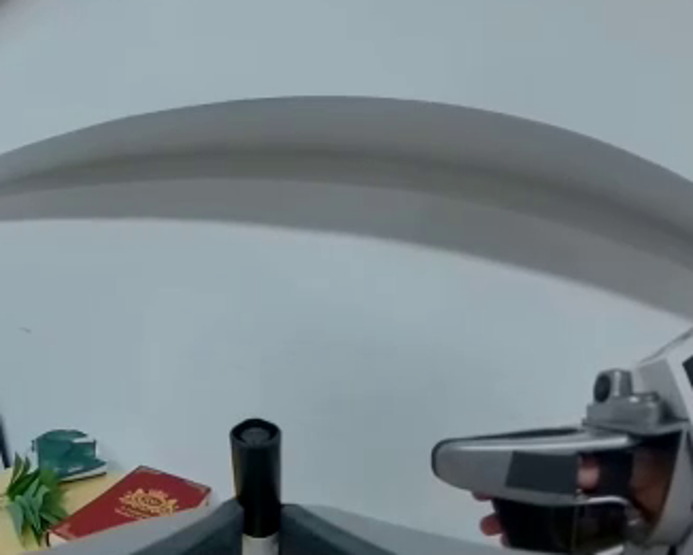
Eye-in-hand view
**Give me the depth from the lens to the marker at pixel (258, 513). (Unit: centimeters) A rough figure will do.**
9 cm

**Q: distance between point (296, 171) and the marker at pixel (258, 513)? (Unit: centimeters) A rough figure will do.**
62 cm

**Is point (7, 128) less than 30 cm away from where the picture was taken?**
Nope

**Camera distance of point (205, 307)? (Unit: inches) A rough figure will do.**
23 in

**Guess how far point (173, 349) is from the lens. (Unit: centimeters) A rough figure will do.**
58 cm

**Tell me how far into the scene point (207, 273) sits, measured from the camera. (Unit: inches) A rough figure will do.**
24 in

